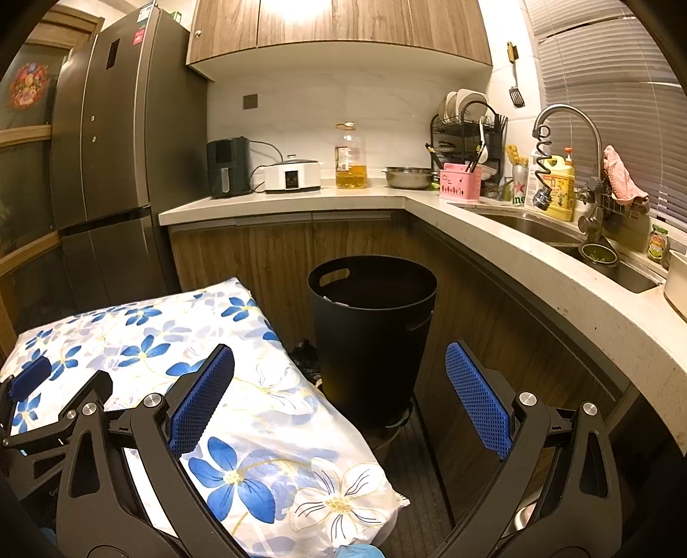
How far is the sink basin at column 558, row 238 from where the picture was taken?
a: 34 cm
b: 62 cm
=> b
Can you tell how far the black trash bin at column 371, row 338 is from the camera?
a: 24 cm
b: 36 cm
c: 11 cm
d: 16 cm
=> b
So how far away from us is the crumpled black bag at column 306, row 352 in this picture?
a: 96 cm
b: 166 cm
=> a
What's the distance to the spot at column 375, row 101 from the camera position?
a: 84 cm
b: 125 cm
=> b
The spot at column 270, row 73: how much farther than the spot at column 357, row 444?
a: 90 cm
b: 345 cm
c: 141 cm
d: 221 cm
=> a
What distance separates the spot at column 360, row 52 from the camera?
a: 95 cm
b: 24 cm
c: 48 cm
d: 12 cm
=> a
